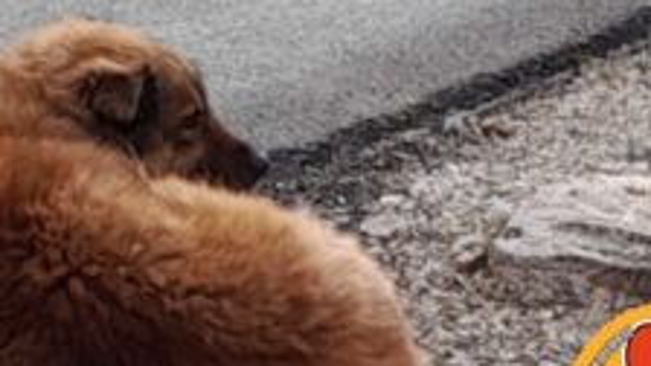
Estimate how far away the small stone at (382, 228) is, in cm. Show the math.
Edge pixels: (358, 228), (412, 215)
Physical span ≈ 15.1 cm
Span in pixels = sqrt((412 - 358)^2 + (228 - 215)^2) = 56 px
Focal length ≈ 2240 px
Distance from the camera = focal length * physical span / span in pixels = 2240 * 15.1 / 56 = 604.0 cm
